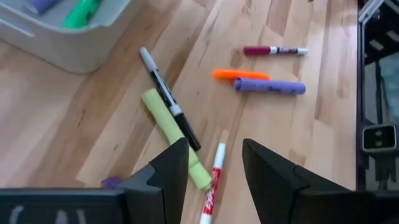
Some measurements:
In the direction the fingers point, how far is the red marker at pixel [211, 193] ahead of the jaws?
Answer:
About 3.1 inches, forward only.
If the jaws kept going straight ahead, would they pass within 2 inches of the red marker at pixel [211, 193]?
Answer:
no
